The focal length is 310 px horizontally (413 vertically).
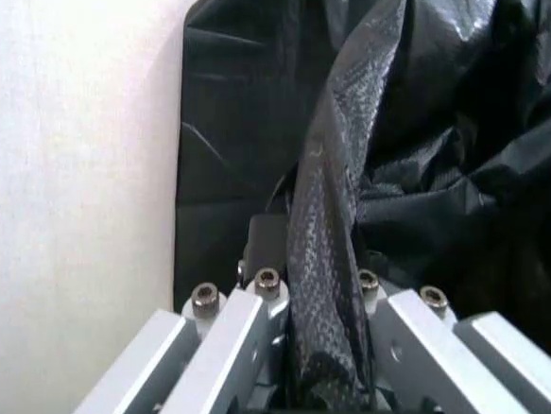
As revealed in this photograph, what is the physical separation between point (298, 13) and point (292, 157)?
0.10 m

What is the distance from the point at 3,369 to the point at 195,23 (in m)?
0.31

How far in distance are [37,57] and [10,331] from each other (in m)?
0.20

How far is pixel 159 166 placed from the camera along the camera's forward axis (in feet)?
0.93

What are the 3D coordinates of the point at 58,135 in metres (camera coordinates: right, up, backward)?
(-0.175, 0.043, -0.241)

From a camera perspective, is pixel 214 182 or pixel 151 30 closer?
pixel 151 30

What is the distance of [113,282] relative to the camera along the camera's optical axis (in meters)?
0.31

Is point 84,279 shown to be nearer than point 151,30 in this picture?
No

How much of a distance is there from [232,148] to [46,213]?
16.6cm

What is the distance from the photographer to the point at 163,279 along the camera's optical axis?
1.076 ft

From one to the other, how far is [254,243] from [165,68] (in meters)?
0.19

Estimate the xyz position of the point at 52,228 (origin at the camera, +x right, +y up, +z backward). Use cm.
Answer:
(-19.6, -1.4, -26.4)

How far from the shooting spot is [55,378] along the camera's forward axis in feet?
1.05

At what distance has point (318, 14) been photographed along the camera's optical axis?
0.910 ft

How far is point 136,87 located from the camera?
0.25 m

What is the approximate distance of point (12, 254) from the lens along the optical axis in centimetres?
25.9

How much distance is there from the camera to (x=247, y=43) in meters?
0.26

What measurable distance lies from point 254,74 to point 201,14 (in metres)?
0.06

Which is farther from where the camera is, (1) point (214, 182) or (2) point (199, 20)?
(1) point (214, 182)

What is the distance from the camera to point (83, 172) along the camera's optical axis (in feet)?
0.85

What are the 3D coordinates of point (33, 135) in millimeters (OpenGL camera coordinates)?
(-190, 42, -234)
